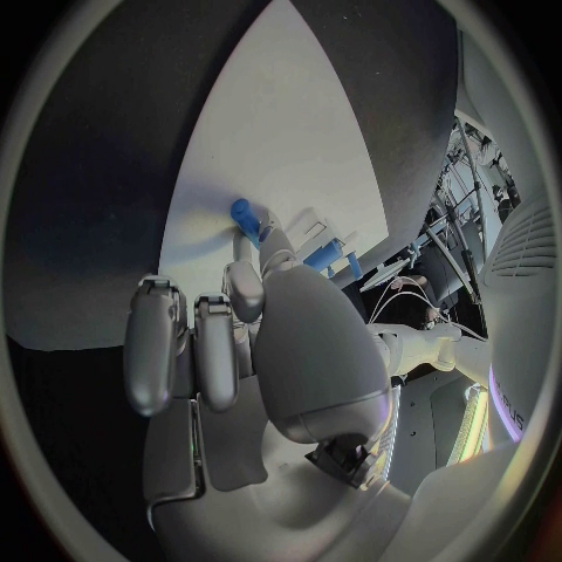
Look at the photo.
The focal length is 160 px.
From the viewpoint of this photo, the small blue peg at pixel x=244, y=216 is 4.2in away.
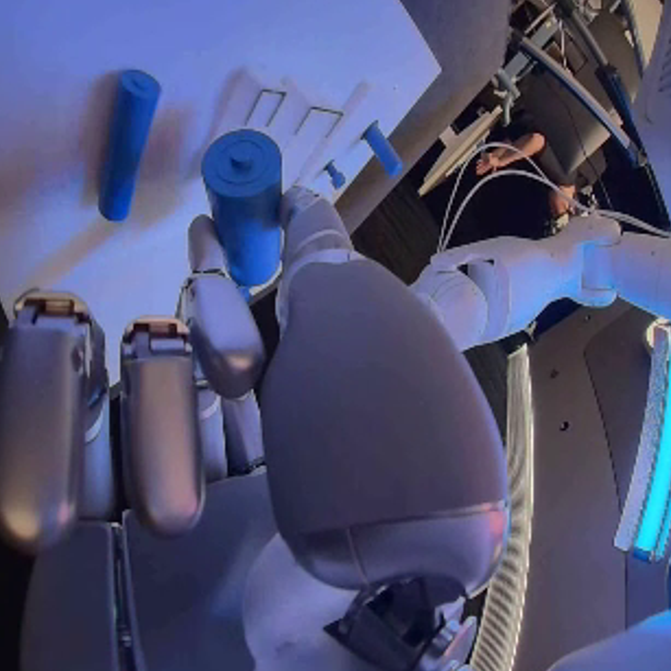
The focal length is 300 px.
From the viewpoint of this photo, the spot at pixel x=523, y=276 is 14.6in away.
